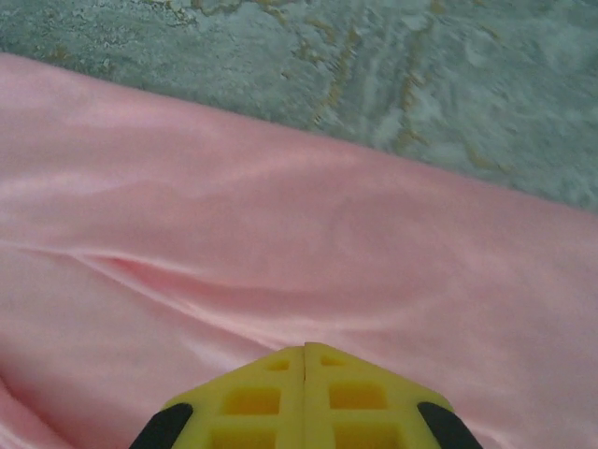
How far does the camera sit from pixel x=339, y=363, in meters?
In camera coordinates, pixel x=339, y=363 has a depth of 0.080 meters.
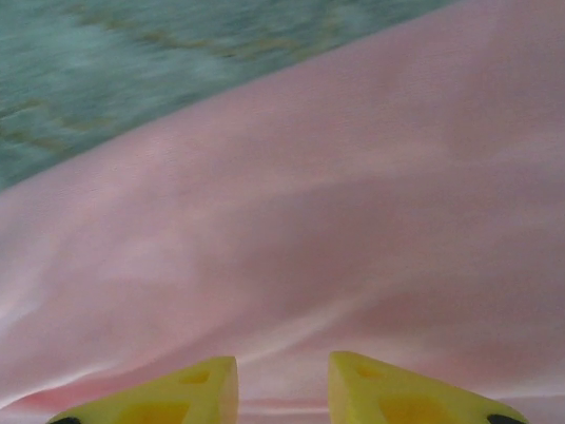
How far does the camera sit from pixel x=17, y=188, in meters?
In camera coordinates, pixel x=17, y=188 has a depth of 0.133 meters.
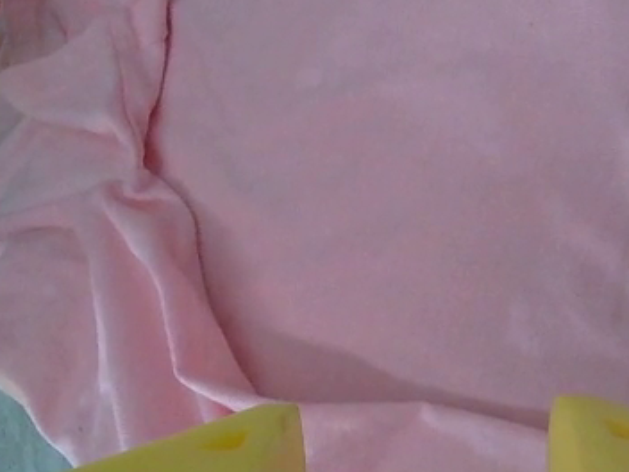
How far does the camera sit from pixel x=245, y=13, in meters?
In camera coordinates, pixel x=245, y=13 has a depth of 0.277 meters.
